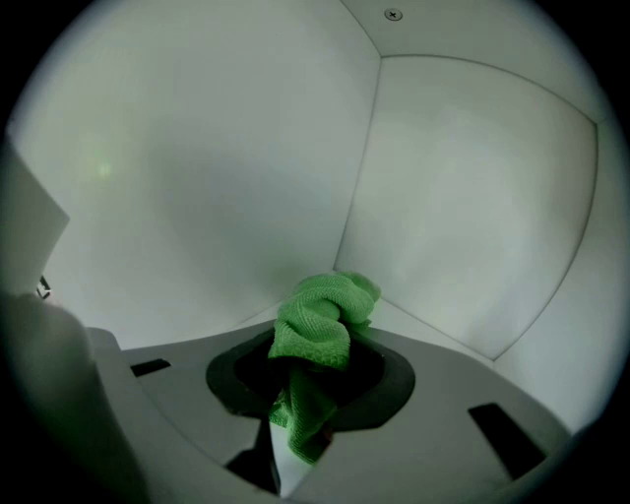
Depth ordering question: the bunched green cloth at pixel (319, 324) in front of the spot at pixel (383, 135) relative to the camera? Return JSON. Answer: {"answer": true}
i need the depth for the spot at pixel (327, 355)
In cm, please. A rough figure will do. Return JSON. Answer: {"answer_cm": 7}
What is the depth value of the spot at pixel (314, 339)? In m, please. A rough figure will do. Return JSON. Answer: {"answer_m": 0.08}
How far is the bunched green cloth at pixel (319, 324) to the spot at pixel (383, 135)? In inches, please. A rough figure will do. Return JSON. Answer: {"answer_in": 7}
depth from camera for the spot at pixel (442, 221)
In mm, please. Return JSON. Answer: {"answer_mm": 115}
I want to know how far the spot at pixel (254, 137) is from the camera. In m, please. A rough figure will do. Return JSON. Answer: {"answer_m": 0.07}
